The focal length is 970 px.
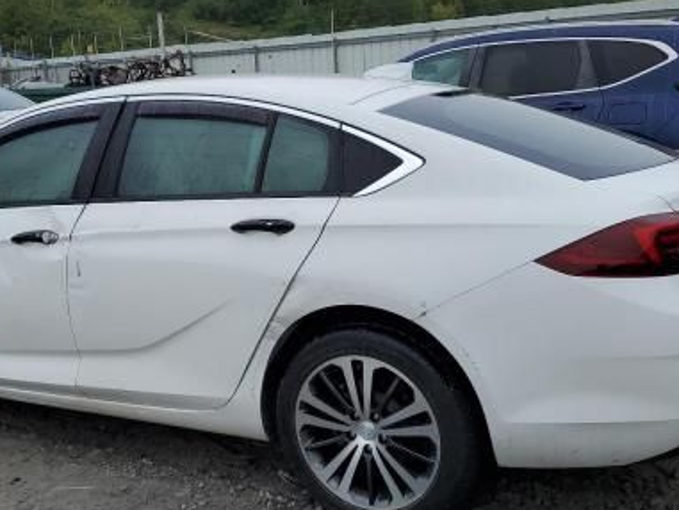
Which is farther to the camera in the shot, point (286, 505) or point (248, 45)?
point (248, 45)

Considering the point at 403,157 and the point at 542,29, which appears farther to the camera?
the point at 542,29

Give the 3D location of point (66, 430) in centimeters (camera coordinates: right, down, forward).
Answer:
(-127, 82, 444)

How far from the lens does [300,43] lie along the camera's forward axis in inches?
982

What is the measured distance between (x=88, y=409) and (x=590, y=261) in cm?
214

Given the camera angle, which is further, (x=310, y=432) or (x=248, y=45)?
(x=248, y=45)

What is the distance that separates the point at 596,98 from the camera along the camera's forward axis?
754cm

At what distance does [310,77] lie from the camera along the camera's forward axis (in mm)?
4004

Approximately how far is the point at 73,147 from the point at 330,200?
1285 millimetres

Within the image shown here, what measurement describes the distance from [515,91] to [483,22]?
41.0 ft

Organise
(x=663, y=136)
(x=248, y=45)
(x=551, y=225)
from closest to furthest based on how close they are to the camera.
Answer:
(x=551, y=225) < (x=663, y=136) < (x=248, y=45)

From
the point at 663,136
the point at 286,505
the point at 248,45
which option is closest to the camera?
the point at 286,505

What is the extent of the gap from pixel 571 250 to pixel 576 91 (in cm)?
500

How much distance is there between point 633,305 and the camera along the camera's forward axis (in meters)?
2.93

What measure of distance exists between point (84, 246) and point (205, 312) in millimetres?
624

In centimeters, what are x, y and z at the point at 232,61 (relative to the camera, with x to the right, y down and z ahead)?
(-318, -573, 2871)

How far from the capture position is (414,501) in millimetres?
3291

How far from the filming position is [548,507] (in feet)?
11.6

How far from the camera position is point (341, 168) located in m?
3.41

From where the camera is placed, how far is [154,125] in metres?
3.87

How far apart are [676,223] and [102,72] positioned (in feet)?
99.3

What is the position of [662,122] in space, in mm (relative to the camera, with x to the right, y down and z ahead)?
(2333, -960, 7143)

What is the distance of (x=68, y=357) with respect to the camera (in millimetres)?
3920
